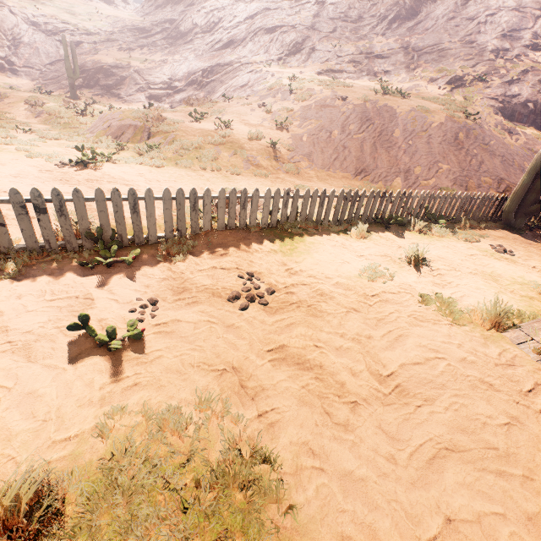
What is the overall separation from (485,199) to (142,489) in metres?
11.6

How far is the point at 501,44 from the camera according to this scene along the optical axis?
23.7 metres

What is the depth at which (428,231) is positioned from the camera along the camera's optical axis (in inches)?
298

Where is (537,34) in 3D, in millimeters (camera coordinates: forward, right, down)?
(24984, 24633, -21822)

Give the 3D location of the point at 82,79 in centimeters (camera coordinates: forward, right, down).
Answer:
(3003, -2088, -2116)

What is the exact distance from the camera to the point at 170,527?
177 centimetres

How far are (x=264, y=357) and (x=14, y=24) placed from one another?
5327 cm

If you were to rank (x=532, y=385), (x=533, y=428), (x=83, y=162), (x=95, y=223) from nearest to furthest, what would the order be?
(x=533, y=428) < (x=532, y=385) < (x=95, y=223) < (x=83, y=162)

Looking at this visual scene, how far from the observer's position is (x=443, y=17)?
28.5 m

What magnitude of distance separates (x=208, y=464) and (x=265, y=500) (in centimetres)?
47

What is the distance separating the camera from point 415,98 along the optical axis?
58.9ft

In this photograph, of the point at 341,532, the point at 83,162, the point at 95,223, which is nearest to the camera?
the point at 341,532

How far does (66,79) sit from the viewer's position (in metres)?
30.5

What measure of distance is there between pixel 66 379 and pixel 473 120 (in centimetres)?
2083

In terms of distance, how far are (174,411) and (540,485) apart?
308cm

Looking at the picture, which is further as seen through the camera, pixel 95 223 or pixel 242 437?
pixel 95 223

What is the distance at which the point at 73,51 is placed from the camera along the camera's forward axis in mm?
24750

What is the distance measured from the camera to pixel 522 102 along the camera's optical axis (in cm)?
1838

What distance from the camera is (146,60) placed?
33.0 m

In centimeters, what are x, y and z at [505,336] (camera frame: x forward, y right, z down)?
(371, 323, 91)

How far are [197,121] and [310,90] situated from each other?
26.3 ft

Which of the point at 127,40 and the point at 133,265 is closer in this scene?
the point at 133,265

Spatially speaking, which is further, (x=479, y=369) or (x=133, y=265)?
(x=133, y=265)
